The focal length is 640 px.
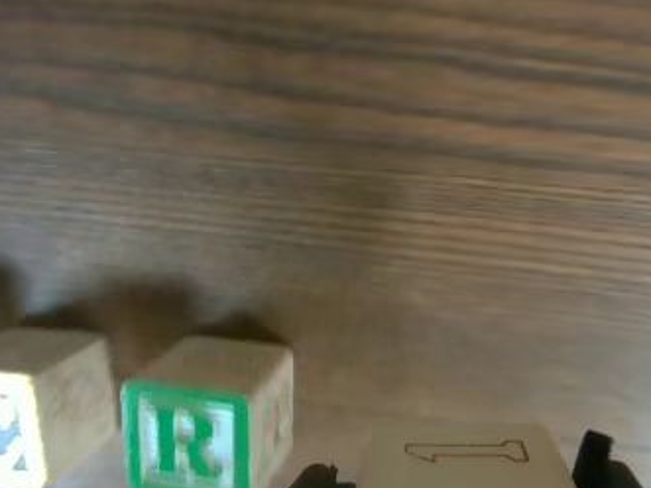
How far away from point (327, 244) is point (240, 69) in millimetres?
47

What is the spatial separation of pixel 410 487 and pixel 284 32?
0.375ft

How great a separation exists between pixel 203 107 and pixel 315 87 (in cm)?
2.9

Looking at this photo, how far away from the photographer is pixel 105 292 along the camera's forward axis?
0.184 metres

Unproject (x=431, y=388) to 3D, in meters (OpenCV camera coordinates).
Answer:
(0.028, 0.038, 0.163)

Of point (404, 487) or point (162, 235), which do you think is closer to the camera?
point (404, 487)

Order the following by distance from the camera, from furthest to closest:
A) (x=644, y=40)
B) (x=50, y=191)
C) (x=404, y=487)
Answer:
(x=50, y=191) → (x=644, y=40) → (x=404, y=487)

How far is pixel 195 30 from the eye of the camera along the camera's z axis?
16.2 cm

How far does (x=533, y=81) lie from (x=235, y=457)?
0.360 ft

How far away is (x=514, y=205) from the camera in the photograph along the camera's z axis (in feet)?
0.486

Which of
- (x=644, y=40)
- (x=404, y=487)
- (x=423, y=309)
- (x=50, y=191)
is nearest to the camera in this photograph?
(x=404, y=487)

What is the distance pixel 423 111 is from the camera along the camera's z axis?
150 millimetres

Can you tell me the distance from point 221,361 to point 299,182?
48 millimetres

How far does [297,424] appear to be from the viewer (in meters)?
0.176

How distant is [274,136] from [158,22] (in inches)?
1.53

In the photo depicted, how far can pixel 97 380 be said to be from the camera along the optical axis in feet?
0.590

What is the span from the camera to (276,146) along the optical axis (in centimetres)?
16.2

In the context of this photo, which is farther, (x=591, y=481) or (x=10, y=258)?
(x=10, y=258)

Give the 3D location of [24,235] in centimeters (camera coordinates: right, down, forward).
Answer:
(-8.0, -0.2, 18.7)

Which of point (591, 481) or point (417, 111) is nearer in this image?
point (591, 481)

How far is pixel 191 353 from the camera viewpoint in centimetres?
16.8

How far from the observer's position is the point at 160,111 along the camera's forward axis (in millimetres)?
169

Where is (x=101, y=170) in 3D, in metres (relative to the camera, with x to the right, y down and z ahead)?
(-0.057, -0.019, 0.177)
